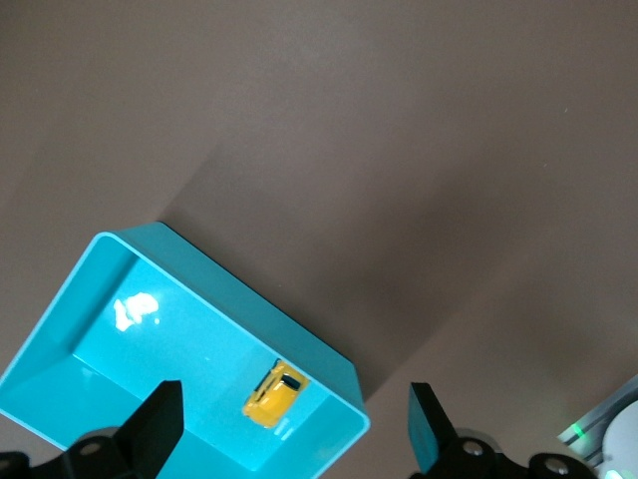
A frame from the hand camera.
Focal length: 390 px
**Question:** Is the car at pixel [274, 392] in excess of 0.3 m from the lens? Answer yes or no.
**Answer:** yes

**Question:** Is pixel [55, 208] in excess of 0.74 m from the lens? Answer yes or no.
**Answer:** no

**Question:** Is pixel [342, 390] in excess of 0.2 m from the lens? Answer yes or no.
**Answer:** yes

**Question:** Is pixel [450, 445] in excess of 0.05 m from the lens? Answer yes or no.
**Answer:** yes

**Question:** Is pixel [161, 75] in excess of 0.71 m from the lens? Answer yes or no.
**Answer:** no

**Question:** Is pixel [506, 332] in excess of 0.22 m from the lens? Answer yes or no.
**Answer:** yes

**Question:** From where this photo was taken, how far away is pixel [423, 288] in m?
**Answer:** approximately 0.456 m

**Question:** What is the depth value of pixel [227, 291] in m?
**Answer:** approximately 0.402 m

